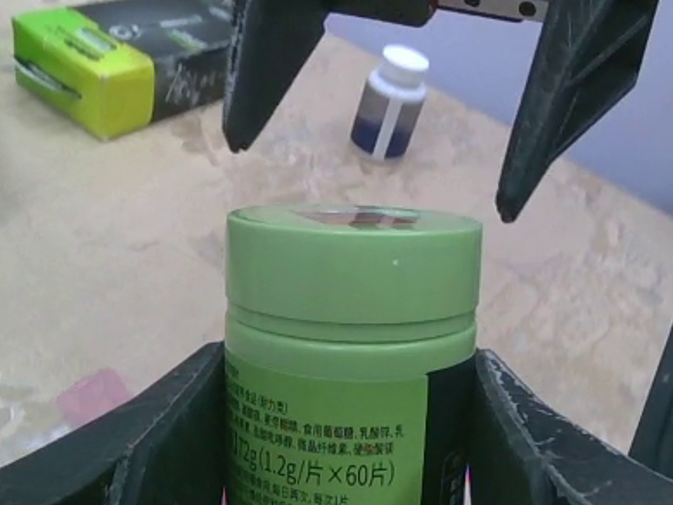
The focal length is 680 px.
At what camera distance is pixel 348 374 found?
0.112 m

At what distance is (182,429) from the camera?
0.112 m

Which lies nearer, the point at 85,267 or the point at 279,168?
the point at 85,267

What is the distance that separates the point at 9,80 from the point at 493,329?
40.8cm

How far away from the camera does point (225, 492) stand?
134 mm

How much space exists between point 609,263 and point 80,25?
1.492 ft

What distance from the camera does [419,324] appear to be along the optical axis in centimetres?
11.4

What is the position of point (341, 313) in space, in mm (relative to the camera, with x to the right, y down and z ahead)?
(1, 10, 111)

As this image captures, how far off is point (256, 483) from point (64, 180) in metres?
0.385

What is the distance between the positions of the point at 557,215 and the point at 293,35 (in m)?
0.414

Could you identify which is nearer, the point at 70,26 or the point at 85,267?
the point at 85,267

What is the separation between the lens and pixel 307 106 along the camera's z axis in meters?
0.619

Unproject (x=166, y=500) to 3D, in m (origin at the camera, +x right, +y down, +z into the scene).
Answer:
(-0.026, 0.038, 0.104)

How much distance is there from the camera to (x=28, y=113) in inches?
19.90

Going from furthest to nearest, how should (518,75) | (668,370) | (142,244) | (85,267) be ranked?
(518,75), (668,370), (142,244), (85,267)

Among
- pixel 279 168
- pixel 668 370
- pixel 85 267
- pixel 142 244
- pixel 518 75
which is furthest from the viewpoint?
pixel 518 75

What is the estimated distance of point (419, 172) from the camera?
0.581m

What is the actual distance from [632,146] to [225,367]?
0.657m

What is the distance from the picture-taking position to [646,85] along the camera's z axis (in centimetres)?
65.0

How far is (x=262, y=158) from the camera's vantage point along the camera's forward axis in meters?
0.536

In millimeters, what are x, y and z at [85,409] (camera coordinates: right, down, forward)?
(-119, 75, 329)

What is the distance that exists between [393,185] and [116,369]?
0.280 meters
